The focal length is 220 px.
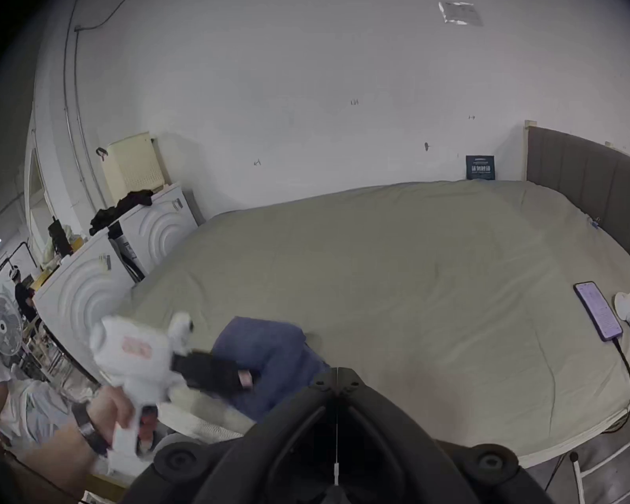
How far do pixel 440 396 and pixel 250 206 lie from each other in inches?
58.58

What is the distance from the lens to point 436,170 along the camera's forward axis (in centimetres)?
105.5

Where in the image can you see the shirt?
[275,342]

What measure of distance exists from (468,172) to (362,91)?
2.347ft

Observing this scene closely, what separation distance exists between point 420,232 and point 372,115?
29.93 inches

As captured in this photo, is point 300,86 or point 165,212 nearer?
point 300,86

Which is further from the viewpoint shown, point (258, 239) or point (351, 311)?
point (258, 239)

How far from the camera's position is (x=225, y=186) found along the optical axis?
1458mm

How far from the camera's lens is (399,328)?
1.187 feet

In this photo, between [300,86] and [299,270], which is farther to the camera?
[300,86]

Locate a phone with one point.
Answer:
(598, 310)

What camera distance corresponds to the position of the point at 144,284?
2.897 ft

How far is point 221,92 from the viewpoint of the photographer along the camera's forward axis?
3.631 feet

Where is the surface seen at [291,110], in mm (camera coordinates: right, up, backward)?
(-144, 784, -1095)

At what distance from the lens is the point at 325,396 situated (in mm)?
75

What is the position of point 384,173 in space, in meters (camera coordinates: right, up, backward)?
(0.369, 0.438, -1.148)

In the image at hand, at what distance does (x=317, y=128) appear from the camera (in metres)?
1.12

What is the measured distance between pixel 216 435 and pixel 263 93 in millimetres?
1459

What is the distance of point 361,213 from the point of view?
848mm

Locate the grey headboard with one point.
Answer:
(617, 203)
